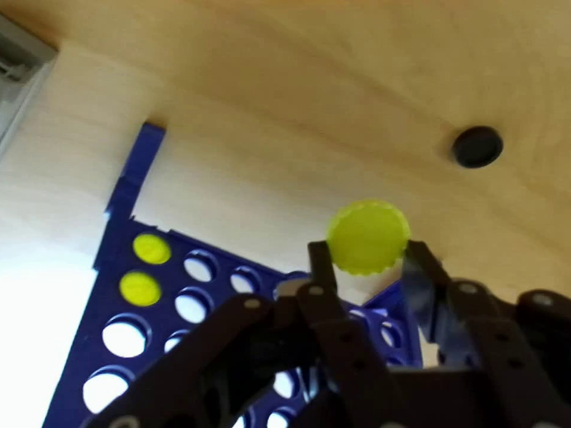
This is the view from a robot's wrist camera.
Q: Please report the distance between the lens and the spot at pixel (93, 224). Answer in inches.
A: 14.6 inches
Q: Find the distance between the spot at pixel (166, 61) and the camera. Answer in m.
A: 0.261 metres
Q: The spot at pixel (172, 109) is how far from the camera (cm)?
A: 28.6 centimetres
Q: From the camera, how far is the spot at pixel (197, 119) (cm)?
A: 29.1 centimetres
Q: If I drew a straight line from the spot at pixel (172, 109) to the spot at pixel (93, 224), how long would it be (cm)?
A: 14.5 centimetres
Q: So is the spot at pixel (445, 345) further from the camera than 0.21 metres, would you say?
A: No
